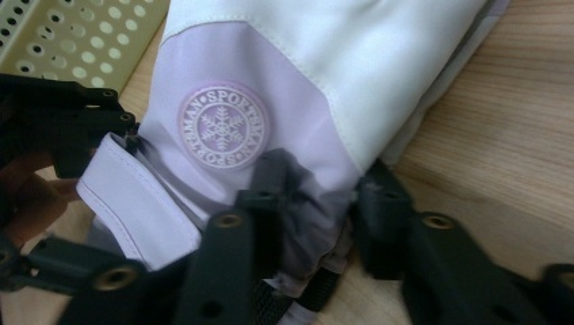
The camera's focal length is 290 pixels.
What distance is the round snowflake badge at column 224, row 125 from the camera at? About 9.9 centimetres.
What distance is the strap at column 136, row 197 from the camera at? About 11.2 centimetres.
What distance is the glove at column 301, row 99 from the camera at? About 9.4 centimetres.
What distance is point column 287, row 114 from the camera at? About 9.6 centimetres.
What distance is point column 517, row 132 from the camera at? About 9.9 centimetres.
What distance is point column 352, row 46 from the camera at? About 9.2 centimetres.
